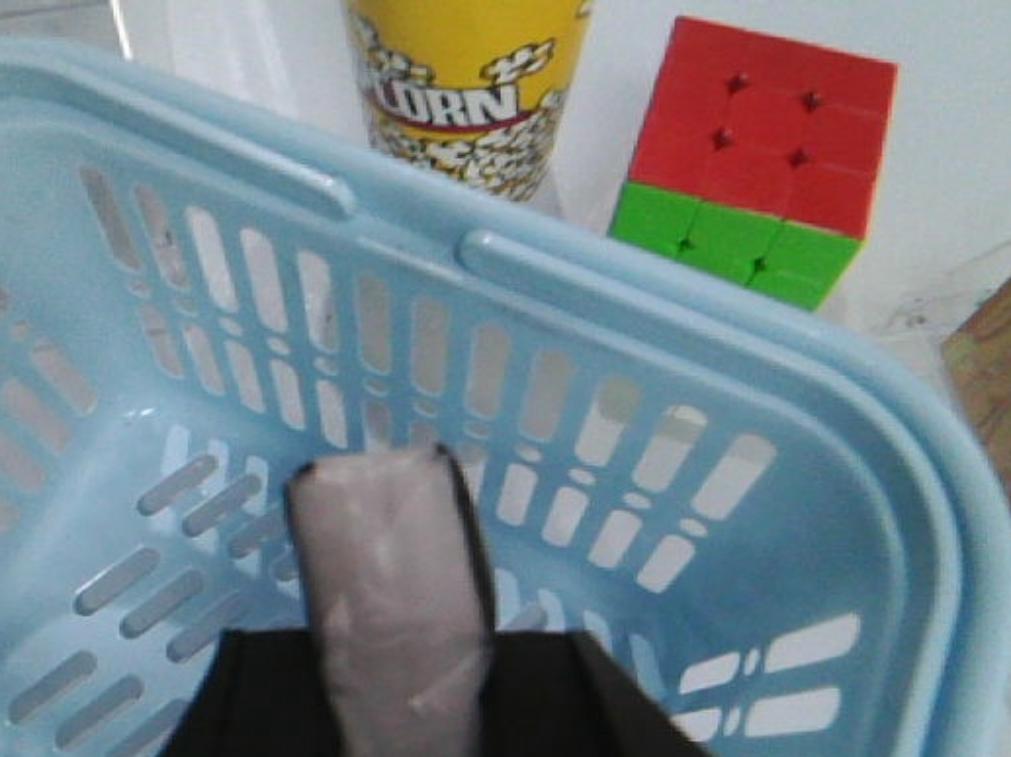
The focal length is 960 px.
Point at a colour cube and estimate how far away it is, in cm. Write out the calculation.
Location: (757, 155)
Opposite edges: (645, 121), (872, 193)
Span in the image = sqrt((872 - 645)^2 + (193 - 121)^2) = 238 px
Real span: about 8.6 cm
Distance = focal length * real span / span in the image = 960 * 8.6 / 238 = 34.7 cm
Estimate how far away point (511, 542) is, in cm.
38.5
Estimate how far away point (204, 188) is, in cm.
26.7
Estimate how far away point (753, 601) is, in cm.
29.9
